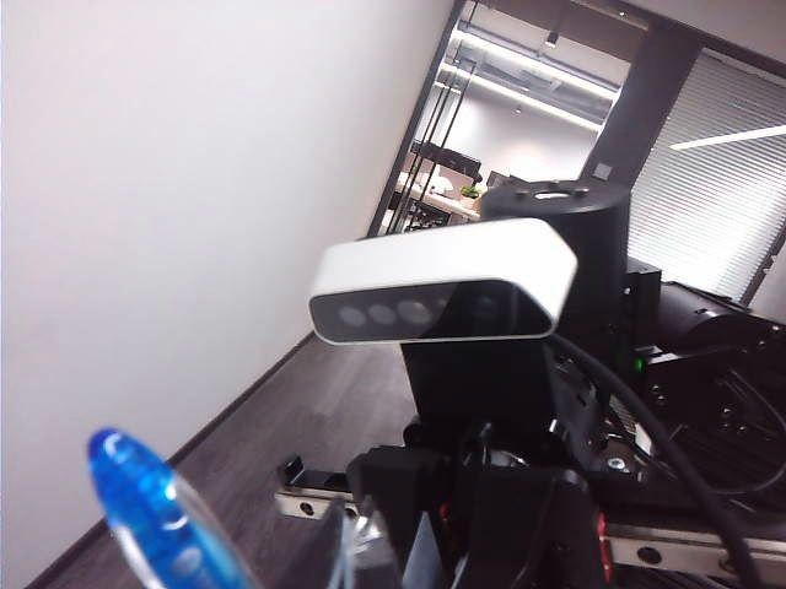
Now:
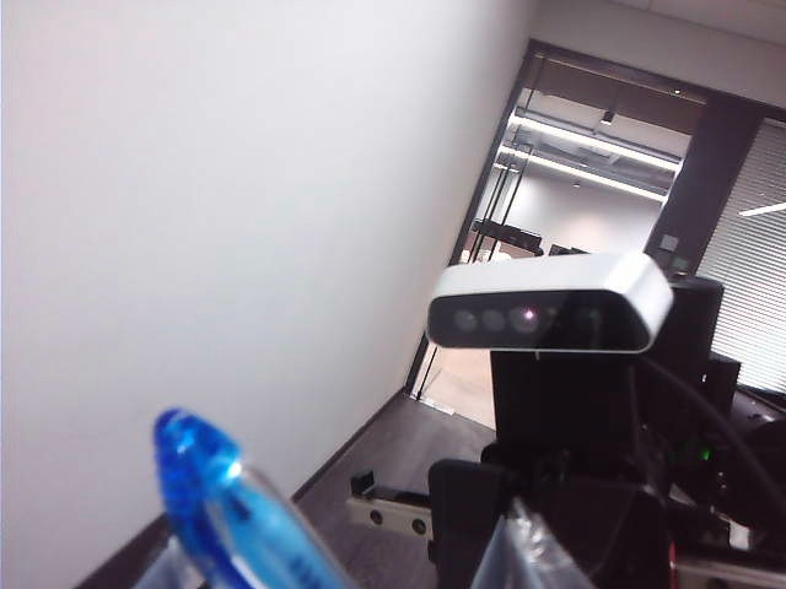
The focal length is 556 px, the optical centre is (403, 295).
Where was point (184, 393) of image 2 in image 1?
[93, 313]
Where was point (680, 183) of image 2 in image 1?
[617, 113]
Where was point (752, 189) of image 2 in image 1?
[686, 121]
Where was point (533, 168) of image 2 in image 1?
[475, 89]
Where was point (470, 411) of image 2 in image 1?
hidden
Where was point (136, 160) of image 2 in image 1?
[17, 43]
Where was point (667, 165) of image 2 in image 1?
[606, 93]
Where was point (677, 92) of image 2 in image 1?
[621, 14]
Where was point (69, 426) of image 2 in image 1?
out of view
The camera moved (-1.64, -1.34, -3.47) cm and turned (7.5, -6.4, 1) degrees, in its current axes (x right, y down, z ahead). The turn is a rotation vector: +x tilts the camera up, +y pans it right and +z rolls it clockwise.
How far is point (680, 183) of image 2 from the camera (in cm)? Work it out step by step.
In image 1: (617, 113)
Lens distortion: small
Corrected for the turn = (617, 113) rotated by (-7.5, 6.4, -1) degrees = (680, 180)
Disparity in y = 180 - 183 = -3 px, too small to triangulate
Estimated depth ~ 274.0 cm
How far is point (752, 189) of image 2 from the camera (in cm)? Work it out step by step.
In image 1: (686, 121)
Lens distortion: small
Corrected for the turn = (686, 121) rotated by (-7.5, 6.4, -1) degrees = (755, 184)
Disparity in y = 184 - 189 = -5 px, too small to triangulate
Estimated depth ~ 265.0 cm
